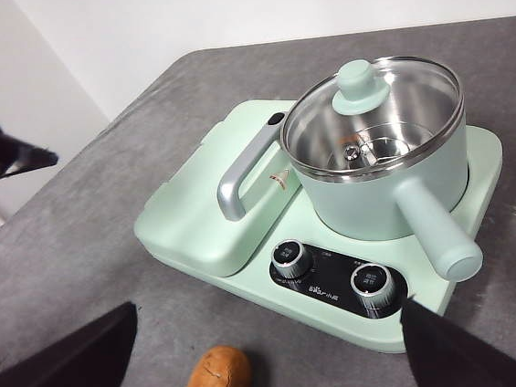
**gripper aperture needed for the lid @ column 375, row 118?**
About 0.096 m.

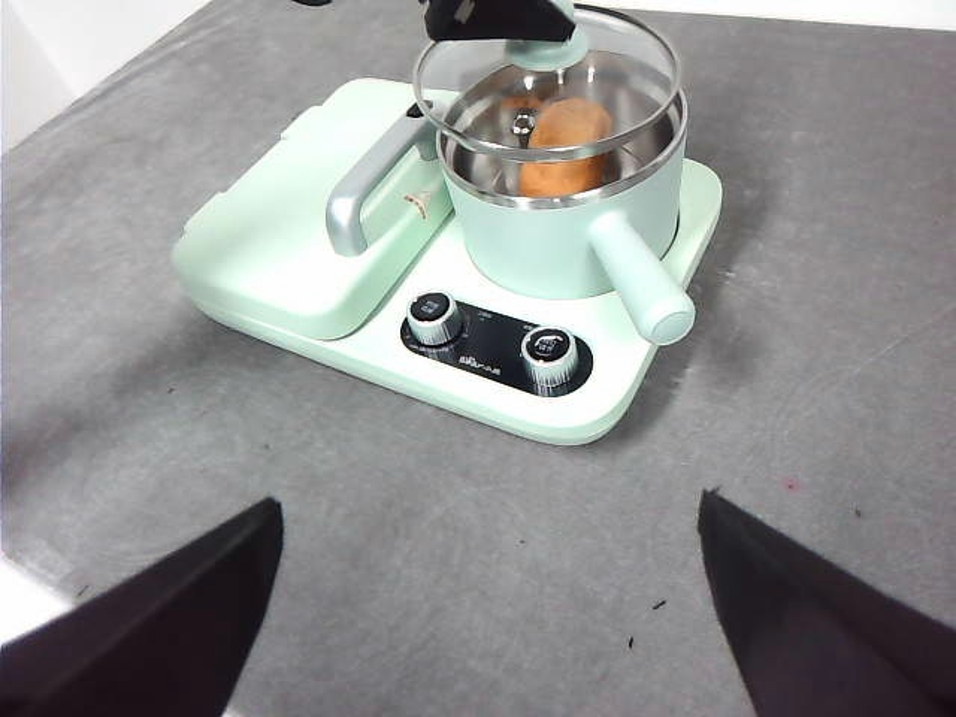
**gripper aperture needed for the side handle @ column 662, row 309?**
About 0.027 m.

